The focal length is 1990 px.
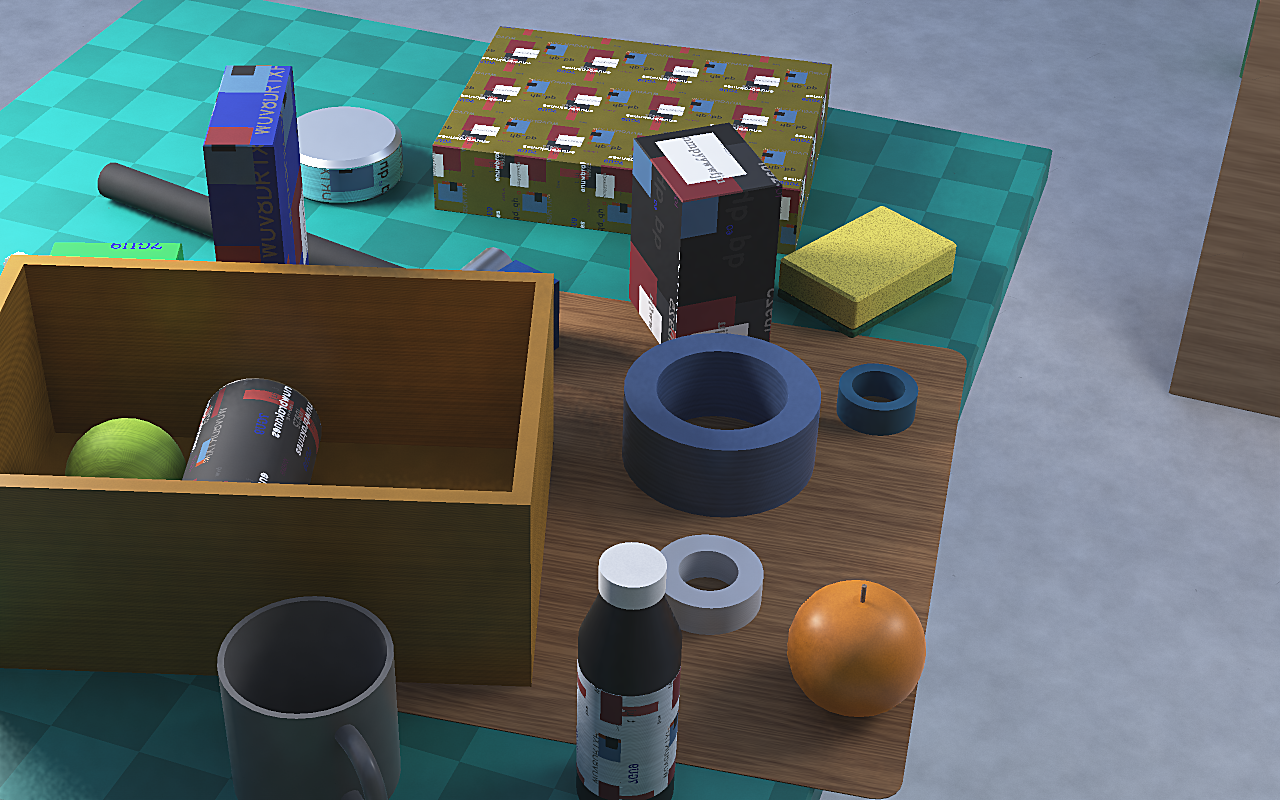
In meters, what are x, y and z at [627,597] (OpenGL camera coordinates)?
(-0.005, -0.086, -0.866)

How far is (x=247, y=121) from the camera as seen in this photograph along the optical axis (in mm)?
1096

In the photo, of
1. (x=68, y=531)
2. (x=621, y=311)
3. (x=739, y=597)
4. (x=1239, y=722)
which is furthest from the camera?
(x=1239, y=722)

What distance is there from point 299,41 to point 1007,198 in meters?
0.573

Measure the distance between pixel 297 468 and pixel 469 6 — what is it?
226.0cm

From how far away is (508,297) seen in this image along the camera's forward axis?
43.27 inches

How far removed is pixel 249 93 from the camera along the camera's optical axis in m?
1.122

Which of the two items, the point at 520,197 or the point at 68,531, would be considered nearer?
the point at 68,531

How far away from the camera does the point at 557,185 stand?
1349mm

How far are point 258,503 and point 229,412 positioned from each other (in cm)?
14.7

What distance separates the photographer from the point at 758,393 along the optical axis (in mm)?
1178

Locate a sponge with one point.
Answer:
(866,271)

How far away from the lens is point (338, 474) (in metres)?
1.139

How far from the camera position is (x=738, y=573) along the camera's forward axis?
1057 mm

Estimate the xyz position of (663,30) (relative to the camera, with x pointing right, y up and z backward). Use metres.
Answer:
(0.037, 0.589, -3.172)

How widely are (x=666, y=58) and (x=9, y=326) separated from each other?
56.9cm

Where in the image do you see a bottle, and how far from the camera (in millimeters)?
[628,681], 885 millimeters

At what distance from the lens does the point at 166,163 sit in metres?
1.420

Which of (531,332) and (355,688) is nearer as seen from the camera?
(355,688)
